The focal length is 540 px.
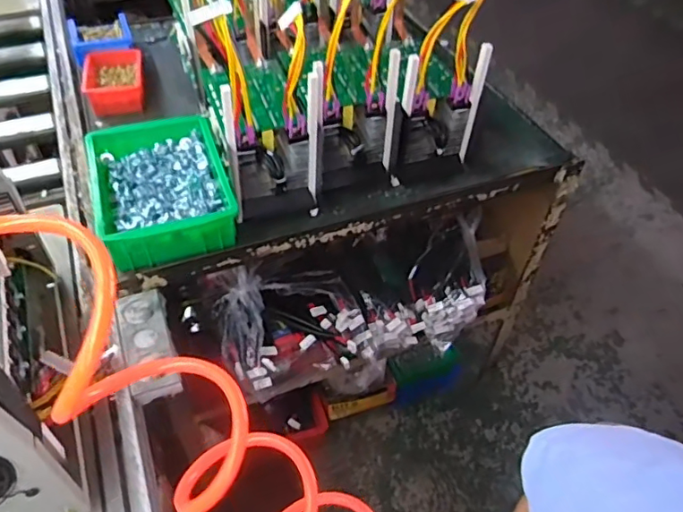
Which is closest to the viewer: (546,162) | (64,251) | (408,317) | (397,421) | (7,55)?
(64,251)

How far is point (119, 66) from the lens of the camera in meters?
1.038

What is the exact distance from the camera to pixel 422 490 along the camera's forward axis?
129.5 centimetres

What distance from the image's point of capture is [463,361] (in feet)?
4.942

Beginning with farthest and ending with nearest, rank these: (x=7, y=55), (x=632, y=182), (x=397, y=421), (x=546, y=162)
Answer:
(x=632, y=182) > (x=397, y=421) > (x=7, y=55) > (x=546, y=162)

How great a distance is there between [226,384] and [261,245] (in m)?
0.482

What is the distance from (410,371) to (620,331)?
788 mm

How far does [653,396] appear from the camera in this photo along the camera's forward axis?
1558 millimetres

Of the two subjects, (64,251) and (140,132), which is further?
(140,132)

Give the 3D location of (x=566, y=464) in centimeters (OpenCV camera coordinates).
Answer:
(15.0, 13.9, 36.0)

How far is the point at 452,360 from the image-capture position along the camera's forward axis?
4.930 feet

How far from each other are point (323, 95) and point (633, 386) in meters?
1.368

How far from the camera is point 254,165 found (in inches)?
28.83

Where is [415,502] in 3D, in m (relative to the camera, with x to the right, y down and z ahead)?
(0.177, 0.588, 1.281)

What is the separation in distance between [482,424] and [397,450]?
0.243 metres

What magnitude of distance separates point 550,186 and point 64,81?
38.01 inches

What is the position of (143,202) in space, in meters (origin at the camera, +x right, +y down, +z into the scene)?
(-0.286, -0.077, 0.777)

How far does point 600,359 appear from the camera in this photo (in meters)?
1.628

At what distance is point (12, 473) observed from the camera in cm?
42.0

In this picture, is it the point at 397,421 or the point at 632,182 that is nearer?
the point at 397,421

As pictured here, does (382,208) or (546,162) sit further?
(546,162)

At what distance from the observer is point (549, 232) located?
1.050m

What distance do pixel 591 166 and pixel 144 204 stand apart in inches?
82.79
